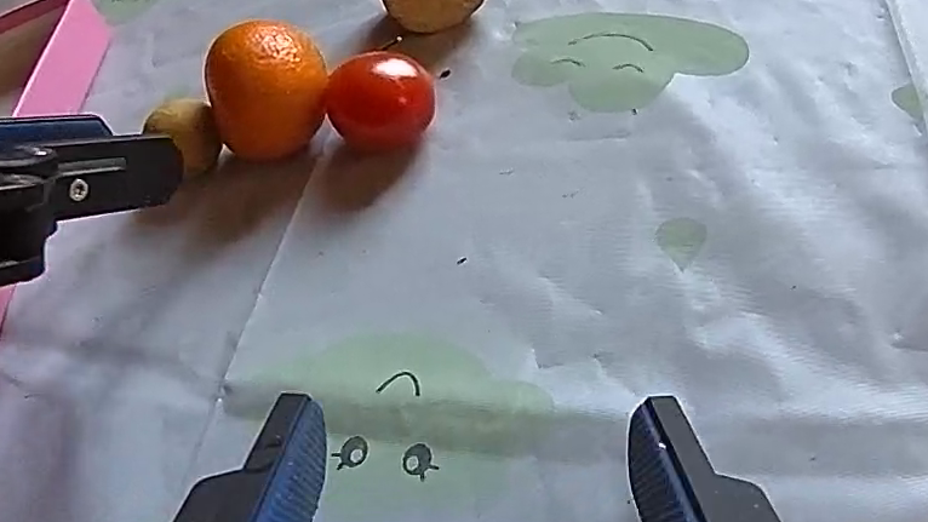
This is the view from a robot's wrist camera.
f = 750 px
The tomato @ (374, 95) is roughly 3 cm across.
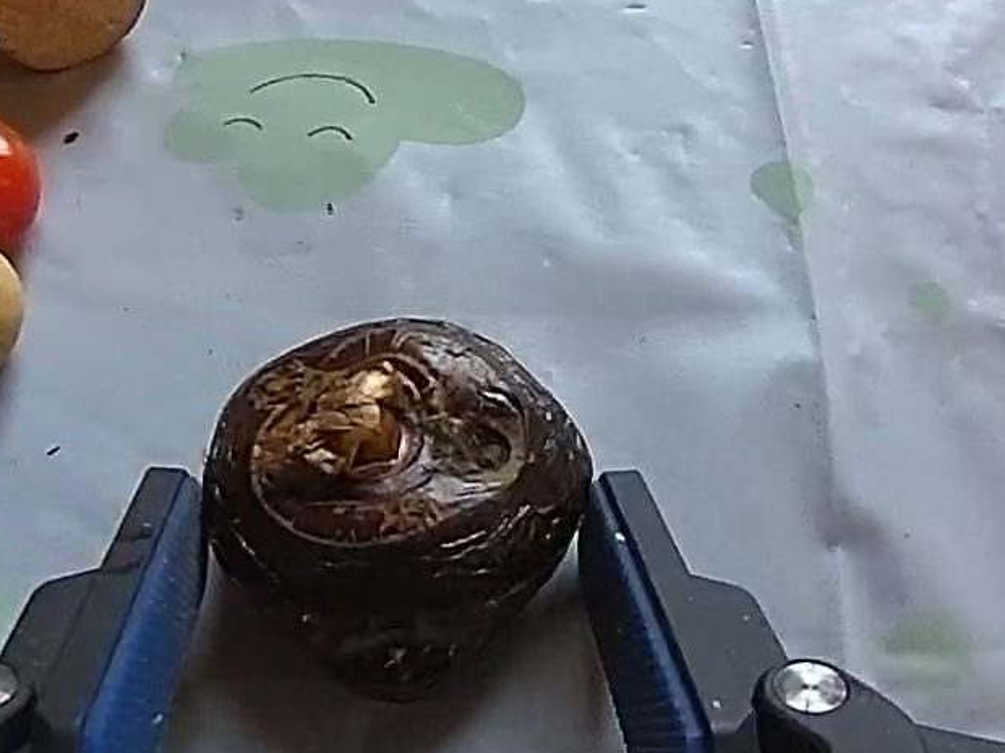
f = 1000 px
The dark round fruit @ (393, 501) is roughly 4 cm across.
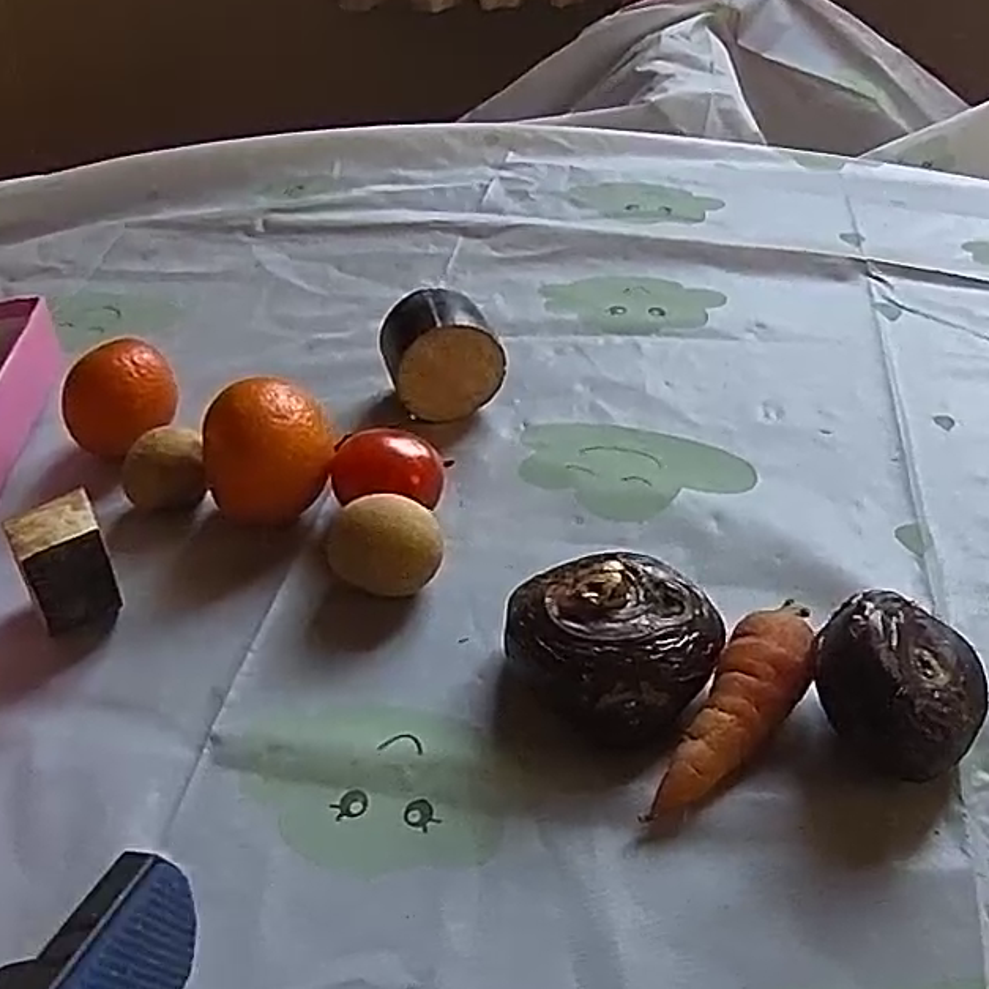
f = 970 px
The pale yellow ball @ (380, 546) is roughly 3 cm across.
